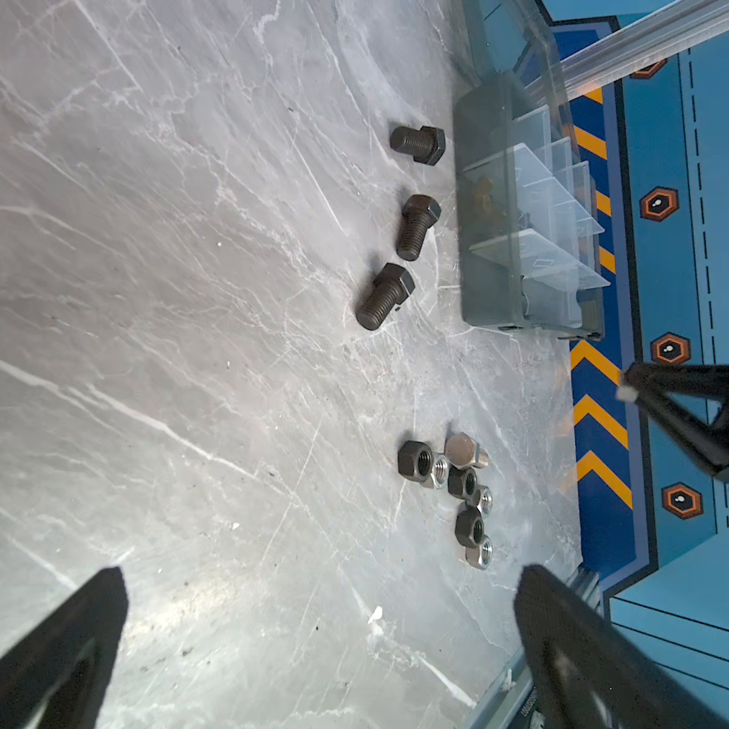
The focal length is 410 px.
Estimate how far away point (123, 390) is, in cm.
15.8
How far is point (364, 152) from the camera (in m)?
0.273
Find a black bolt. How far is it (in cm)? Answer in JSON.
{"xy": [392, 282], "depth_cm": 25.7}
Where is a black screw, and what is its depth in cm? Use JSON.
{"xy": [420, 143], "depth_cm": 29.5}
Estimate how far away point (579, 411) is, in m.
0.654
